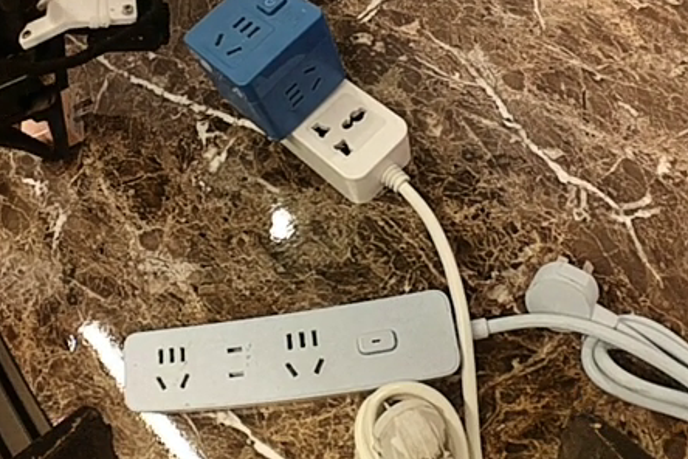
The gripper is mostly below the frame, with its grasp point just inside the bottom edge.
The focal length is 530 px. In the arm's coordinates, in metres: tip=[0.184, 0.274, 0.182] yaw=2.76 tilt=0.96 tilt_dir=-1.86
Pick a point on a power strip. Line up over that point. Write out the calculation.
Power strip: pixel (361, 346)
Where the gripper would land: (378, 446)
Gap right in the picture ≈ -0.007 m
Gap up in the picture ≈ 0.048 m
Picture right, in the arm's axes = (cos(yaw), sin(yaw)) = (cos(2.76), sin(2.76)) = (-0.928, 0.372)
Picture up, in the arm's axes = (-sin(yaw), cos(yaw)) = (-0.372, -0.928)
Move = gap right × picture right + gap up × picture up = -0.007 × (-0.928, 0.372) + 0.048 × (-0.372, -0.928) = (-0.011, -0.047) m
New position = tip + move = (0.184, 0.274) + (-0.011, -0.047) = (0.173, 0.227) m
Distance to move = √((-0.011)² + (-0.047)²) = 0.048 m
Lined up before moving (within 0.02 m)? 0.048 ≥ 0.02, so no
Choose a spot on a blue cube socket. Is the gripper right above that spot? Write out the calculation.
Blue cube socket: pixel (265, 48)
Where the gripper would land: (378, 446)
Gap right in the picture ≈ -0.046 m
Gap up in the picture ≈ 0.182 m
Picture right, in the arm's axes = (cos(yaw), sin(yaw)) = (cos(2.76), sin(2.76)) = (-0.928, 0.372)
Picture up, in the arm's axes = (-sin(yaw), cos(yaw)) = (-0.372, -0.928)
Move = gap right × picture right + gap up × picture up = -0.046 × (-0.928, 0.372) + 0.182 × (-0.372, -0.928) = (-0.025, -0.186) m
New position = tip + move = (0.184, 0.274) + (-0.025, -0.186) = (0.159, 0.088) m
Distance to move = √((-0.025)² + (-0.186)²) = 0.188 m
Lined up (within 0.02 m)? 0.188 ≥ 0.02, so no
